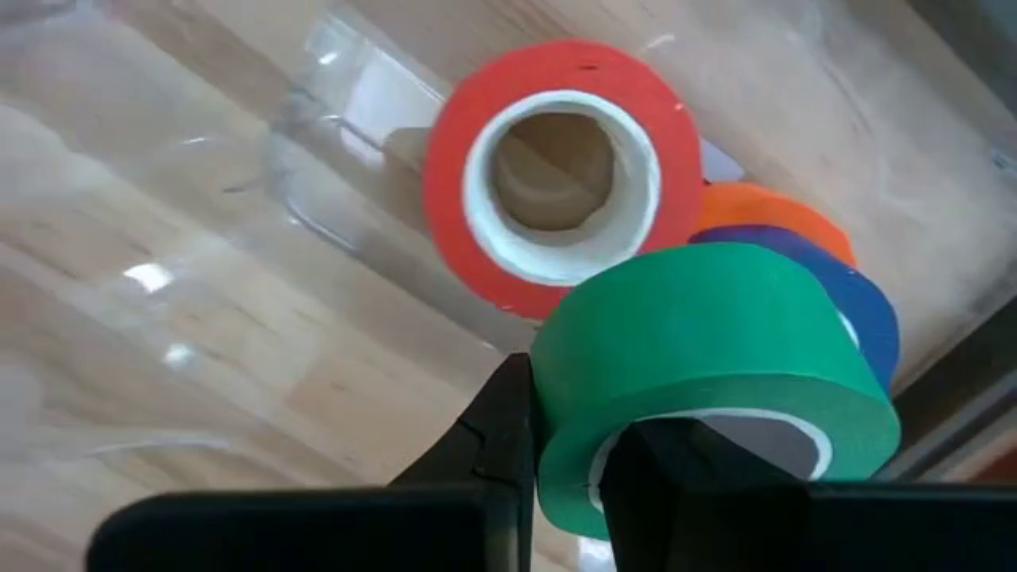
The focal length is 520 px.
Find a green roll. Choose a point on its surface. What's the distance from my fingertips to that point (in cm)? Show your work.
Where the fingertips would meet: pixel (566, 374), depth ≈ 10.9 cm
Green roll: pixel (696, 334), depth ≈ 7.2 cm
Ahead = object depth − fingertip depth = 7.2 − 10.9 = -3.7 cm
Right of the fingertips ≈ 1.5 cm
Down from the fingertips ≈ -1.2 cm
Distance = √(ahead² + right² + down²) = √((-3.7)² + 1.5² + (-1.2)²) = 4.2 cm
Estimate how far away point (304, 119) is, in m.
0.156
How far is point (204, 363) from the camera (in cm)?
18.7
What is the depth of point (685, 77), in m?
0.149
